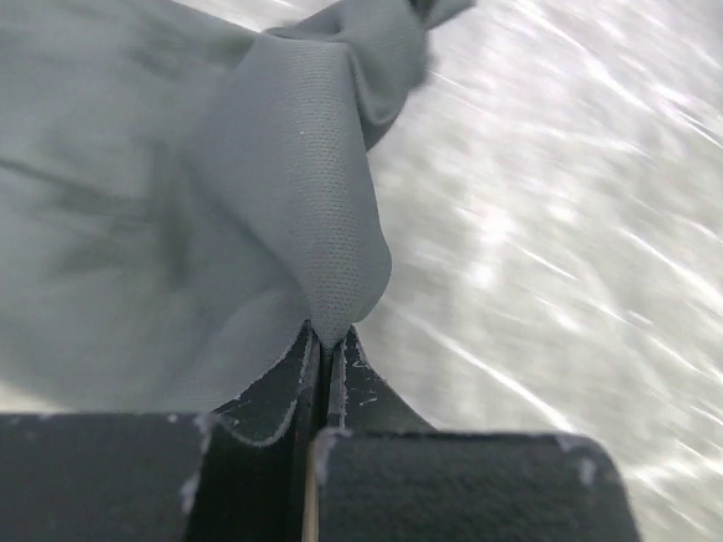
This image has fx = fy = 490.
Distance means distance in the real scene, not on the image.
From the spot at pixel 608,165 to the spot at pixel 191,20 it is 28.3 centimeters.
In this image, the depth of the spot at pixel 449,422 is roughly 26.7 centimeters.
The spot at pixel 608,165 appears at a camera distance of 32.0 centimeters.
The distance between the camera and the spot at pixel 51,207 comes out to 25.8 centimeters.
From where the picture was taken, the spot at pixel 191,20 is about 30.1 centimeters away.
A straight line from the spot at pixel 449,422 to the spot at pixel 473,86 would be 21.3 centimeters long.
